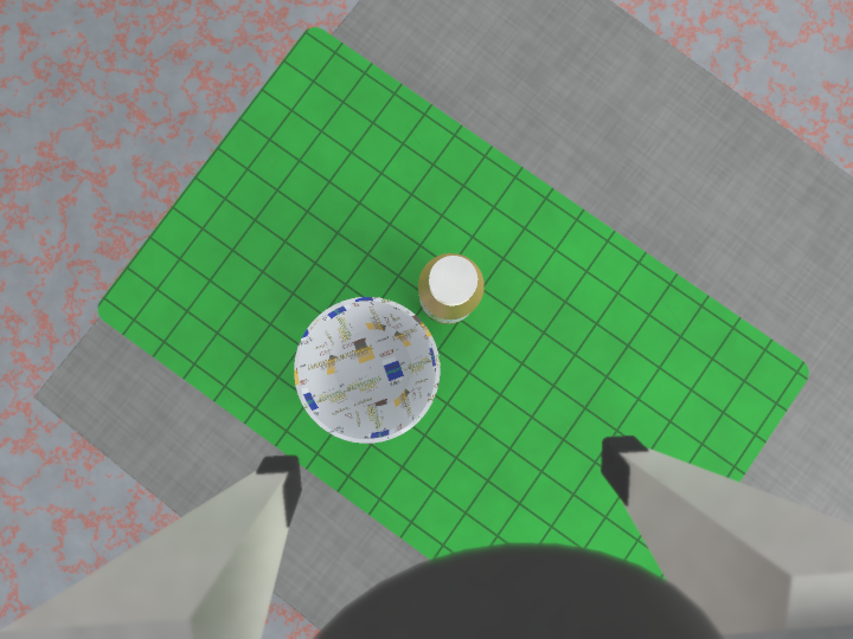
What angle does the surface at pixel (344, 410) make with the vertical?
33°
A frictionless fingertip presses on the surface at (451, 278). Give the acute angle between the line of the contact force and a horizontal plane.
90°
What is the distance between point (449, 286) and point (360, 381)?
0.13 m
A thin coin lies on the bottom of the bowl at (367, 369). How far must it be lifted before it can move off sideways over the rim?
0.04 m
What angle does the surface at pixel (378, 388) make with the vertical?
90°
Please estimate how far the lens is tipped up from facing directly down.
4°
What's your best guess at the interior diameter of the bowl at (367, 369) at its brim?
0.10 m
